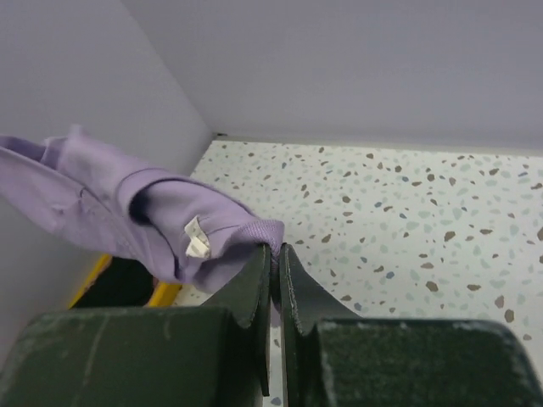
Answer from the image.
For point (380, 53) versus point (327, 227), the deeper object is point (327, 227).
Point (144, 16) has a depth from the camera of 30.8 in.
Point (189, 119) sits 39.6 in from the camera.
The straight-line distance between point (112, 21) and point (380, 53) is 24.2 in.
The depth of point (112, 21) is 30.2 in.
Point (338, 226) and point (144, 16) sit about 26.4 in from each other.
